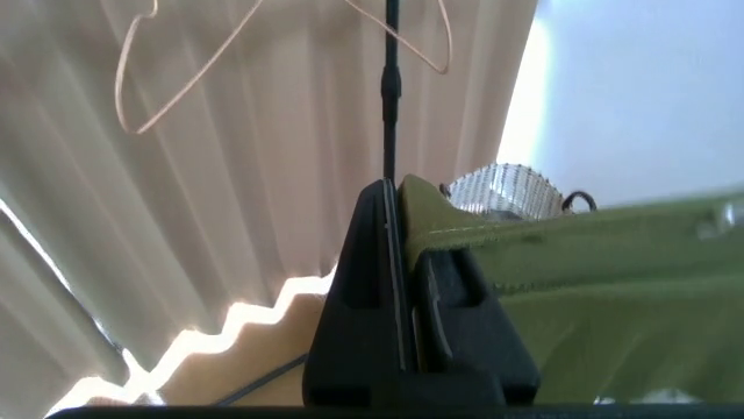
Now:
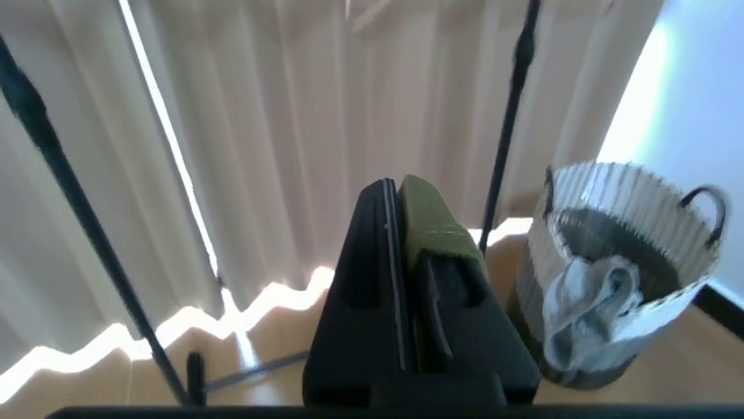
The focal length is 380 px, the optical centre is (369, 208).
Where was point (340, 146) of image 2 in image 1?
[226, 184]
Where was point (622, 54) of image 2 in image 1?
[507, 54]
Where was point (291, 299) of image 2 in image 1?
[207, 344]
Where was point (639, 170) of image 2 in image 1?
[529, 170]
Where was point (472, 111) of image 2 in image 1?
[366, 127]
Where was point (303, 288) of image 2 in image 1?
[218, 330]
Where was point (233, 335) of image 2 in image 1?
[143, 396]
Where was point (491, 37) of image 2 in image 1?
[372, 54]
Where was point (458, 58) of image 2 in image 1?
[342, 78]
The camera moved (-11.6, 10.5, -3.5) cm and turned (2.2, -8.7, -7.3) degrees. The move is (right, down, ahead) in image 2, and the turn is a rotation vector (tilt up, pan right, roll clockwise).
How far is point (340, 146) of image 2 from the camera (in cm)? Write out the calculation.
Same point in image 1: (226, 184)
Lens distortion: small
Without the rotation = (226, 184) rotated by (-2.2, 8.7, 7.3) degrees = (292, 186)
Parallax in x = 292 - 340 = -48 px
Pixels from centre = 292 - 369 = -77 px
Depth = (focal length * move right - pixels from centre * move ahead) / parallax = (380 * (-11.6) - (-77) * (-3.5)) / (-48) = (-4408 - 269.5) / (-48) = -4677.5 / (-48) = 97.4 cm
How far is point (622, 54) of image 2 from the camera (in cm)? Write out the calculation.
Same point in image 1: (507, 54)
Lens distortion: small
Without the rotation = (507, 54) rotated by (-2.2, 8.7, 7.3) degrees = (593, 84)
Parallax in y = 84 - 54 = 30 px
Pixels from centre = 84 - 208 = -124 px
Depth = (focal length * move down - pixels from centre * move ahead) / parallax = (380 * 10.5 - (-124) * (-3.5)) / 30 = (3990 - 434) / 30 = 3556 / 30 = 118.5 cm
